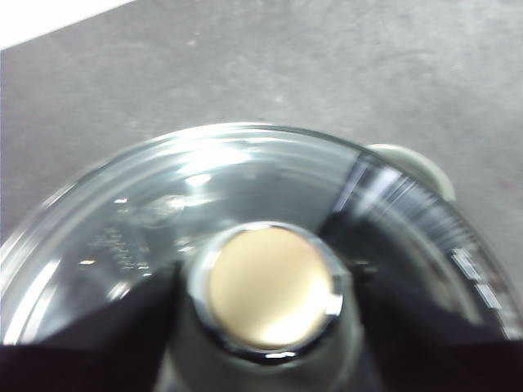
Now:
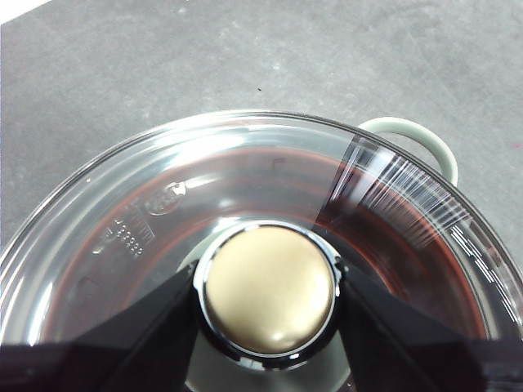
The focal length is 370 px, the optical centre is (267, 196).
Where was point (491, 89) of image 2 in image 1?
[484, 132]
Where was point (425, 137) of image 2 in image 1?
[422, 166]
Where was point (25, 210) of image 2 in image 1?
[19, 221]
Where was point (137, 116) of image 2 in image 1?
[140, 136]
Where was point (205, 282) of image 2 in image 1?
moved
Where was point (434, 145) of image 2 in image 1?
[431, 173]
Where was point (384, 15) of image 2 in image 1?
[382, 59]
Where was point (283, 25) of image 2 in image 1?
[287, 62]
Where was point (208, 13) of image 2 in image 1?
[216, 47]
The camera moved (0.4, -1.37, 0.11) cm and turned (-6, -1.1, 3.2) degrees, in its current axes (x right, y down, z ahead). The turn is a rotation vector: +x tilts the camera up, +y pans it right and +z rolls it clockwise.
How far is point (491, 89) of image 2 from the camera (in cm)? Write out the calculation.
Match in image 1: (484, 132)
Lens distortion: small
Without the rotation = (484, 132) rotated by (6, 1.1, -3.2) degrees = (494, 77)
Parallax in y = 77 − 89 = -12 px
Pixels from centre = 77 − 196 = -119 px
Depth = (focal length × move down − pixels from centre × move ahead) / parallax = (370 × (-1.37) − (-119) × 0.11) / (-12) = (-506.9 − (-13.09)) / (-12) = -493.81 / (-12) = 41.2 cm
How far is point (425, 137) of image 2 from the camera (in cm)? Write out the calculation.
Match in image 1: (422, 166)
Lens distortion: small
Without the rotation = (422, 166) rotated by (6, 1.1, -3.2) degrees = (430, 117)
Parallax in y = 117 − 137 = -20 px
Pixels from centre = 117 − 196 = -79 px
Depth = (focal length × move down − pixels from centre × move ahead) / parallax = (370 × (-1.37) − (-79) × 0.11) / (-20) = (-506.9 − (-8.69)) / (-20) = -498.21 / (-20) = 24.9 cm
